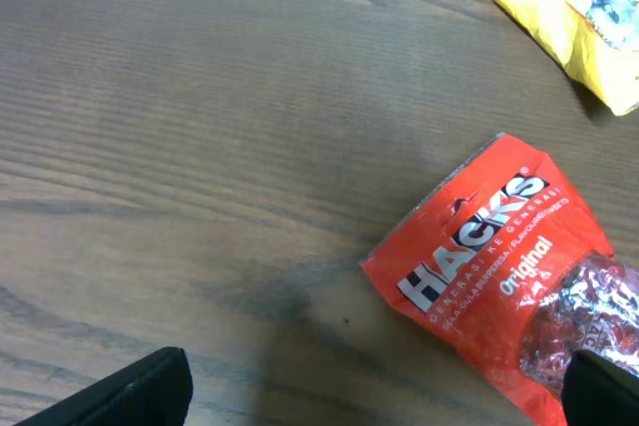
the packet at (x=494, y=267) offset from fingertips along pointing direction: 3.2 in.
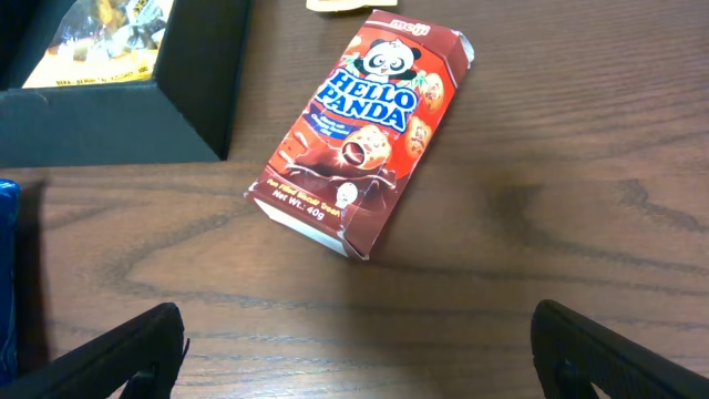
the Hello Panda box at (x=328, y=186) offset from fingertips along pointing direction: 3.6 in.
